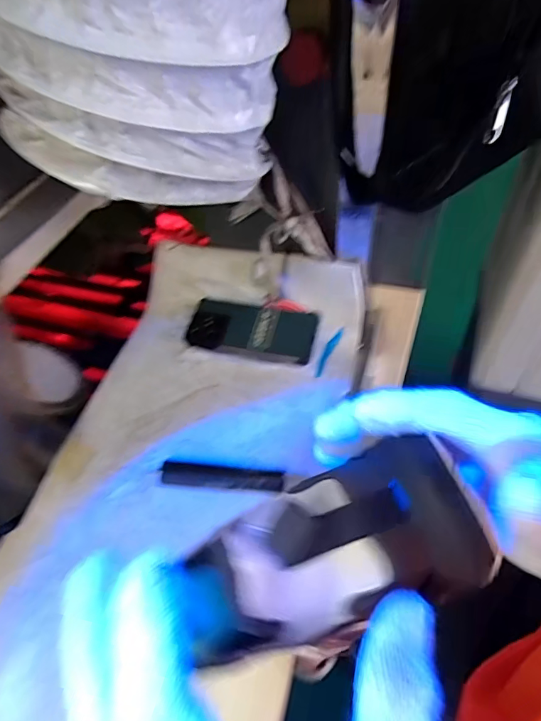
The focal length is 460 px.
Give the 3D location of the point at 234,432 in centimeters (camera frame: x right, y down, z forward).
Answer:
(-4.0, 8.1, 51.7)

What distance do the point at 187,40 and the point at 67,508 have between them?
42.1cm

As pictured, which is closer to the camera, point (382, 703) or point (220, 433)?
point (382, 703)

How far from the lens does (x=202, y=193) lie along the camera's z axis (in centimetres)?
36.7

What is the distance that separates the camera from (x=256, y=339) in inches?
22.91

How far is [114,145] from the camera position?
31.4 centimetres

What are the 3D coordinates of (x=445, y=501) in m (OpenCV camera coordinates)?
(0.077, 0.062, 0.203)

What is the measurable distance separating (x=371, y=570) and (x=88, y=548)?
34.5 cm

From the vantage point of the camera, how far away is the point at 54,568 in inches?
16.83

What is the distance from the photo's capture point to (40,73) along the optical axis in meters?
0.29

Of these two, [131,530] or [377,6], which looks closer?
[377,6]

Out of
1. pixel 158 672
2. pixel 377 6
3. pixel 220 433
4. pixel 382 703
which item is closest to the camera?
pixel 158 672

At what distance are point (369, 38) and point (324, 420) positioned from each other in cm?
35.0

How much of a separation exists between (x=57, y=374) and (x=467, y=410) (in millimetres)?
510

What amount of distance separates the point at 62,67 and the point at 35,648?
44.3cm

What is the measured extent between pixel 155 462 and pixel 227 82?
0.36 metres

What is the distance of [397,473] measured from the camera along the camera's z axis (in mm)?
220

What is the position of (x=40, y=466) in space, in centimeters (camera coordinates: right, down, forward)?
(-24.5, 11.3, 48.6)

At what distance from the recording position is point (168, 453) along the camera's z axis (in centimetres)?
50.2

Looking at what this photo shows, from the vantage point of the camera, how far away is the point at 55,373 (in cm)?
57.9

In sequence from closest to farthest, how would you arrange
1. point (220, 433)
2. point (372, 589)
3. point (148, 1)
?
point (372, 589) → point (148, 1) → point (220, 433)

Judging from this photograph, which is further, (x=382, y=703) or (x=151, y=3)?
(x=151, y=3)

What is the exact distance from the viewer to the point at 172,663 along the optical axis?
0.14 m
